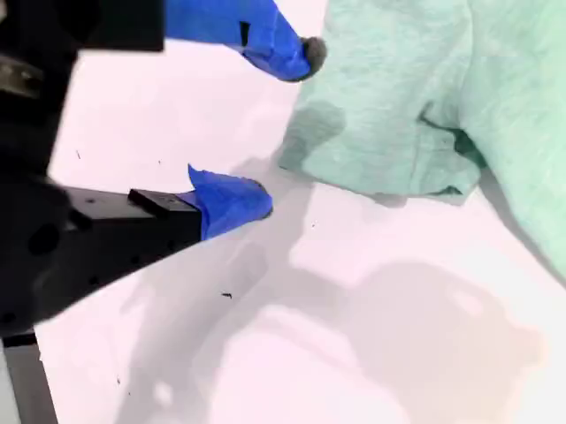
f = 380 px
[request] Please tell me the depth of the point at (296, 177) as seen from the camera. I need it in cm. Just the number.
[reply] 17.1
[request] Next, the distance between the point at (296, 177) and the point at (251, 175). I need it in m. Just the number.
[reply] 0.026
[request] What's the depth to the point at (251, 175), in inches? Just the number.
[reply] 7.3
